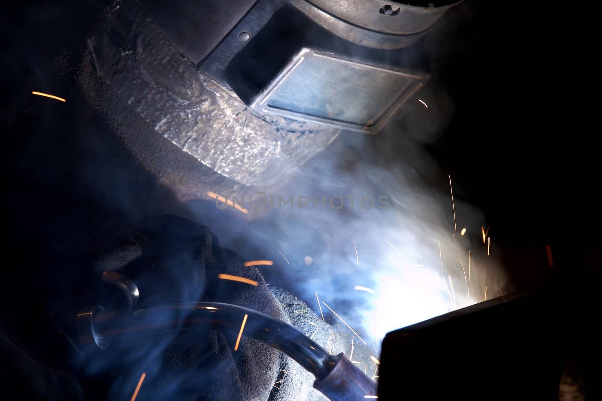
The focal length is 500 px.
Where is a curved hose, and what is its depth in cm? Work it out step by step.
Position in the image: (217, 322)
Opposite edges: (98, 313), (336, 358)
Span in pixels = sqrt((336 - 98)^2 + (358 - 313)^2) = 242 px
Actual span: about 17.0 cm
Depth = focal length * actual span / span in pixels = 500 * 17.0 / 242 = 35.1 cm
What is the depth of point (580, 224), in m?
0.490
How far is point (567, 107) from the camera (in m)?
0.490
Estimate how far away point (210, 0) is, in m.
0.374
